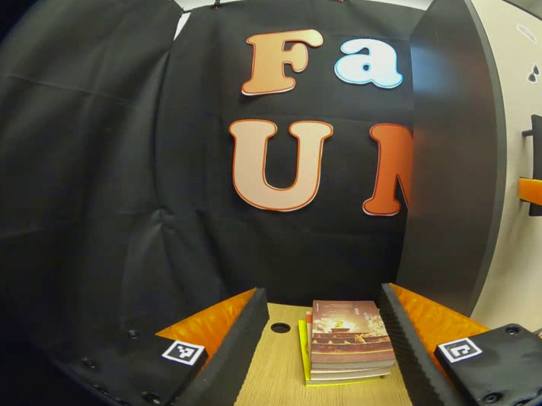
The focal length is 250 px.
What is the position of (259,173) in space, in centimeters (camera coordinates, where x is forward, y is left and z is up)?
(76.6, 3.6, 10.4)

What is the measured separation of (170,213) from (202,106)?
0.435 m

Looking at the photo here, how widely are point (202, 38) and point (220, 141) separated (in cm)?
52.3

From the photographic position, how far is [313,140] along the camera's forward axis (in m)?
0.712

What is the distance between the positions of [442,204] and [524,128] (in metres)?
0.224

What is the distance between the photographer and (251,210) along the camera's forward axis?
31.22 inches

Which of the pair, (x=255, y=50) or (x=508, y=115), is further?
(x=255, y=50)

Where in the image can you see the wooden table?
(277, 405)

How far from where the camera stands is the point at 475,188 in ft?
0.841

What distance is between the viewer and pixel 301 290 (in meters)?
0.788

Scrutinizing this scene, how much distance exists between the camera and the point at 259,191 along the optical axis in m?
0.775

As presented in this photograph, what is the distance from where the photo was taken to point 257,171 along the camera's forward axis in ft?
2.517

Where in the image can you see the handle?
(540,147)

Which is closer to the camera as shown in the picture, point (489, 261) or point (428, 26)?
point (489, 261)

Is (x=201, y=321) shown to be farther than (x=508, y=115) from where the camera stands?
No

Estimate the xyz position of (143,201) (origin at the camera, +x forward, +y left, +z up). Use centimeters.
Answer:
(72.7, 42.3, -0.6)

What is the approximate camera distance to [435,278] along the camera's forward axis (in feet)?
1.187

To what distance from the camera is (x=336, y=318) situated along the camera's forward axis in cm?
48.7

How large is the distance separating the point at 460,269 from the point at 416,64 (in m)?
0.575
